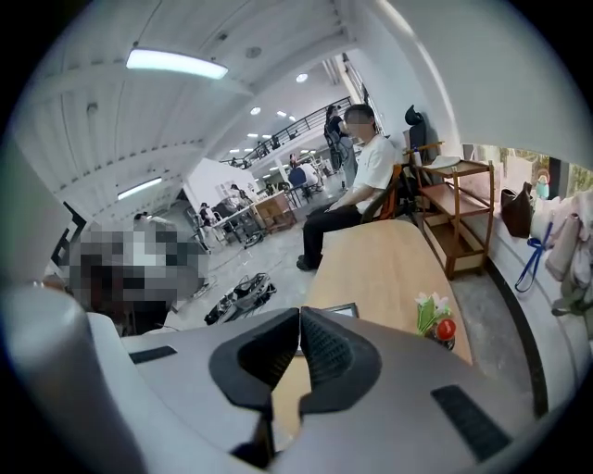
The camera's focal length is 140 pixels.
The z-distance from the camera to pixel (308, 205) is 3.2 m.
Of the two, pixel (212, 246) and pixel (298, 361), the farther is pixel (212, 246).
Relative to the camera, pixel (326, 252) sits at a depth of 0.8 m.
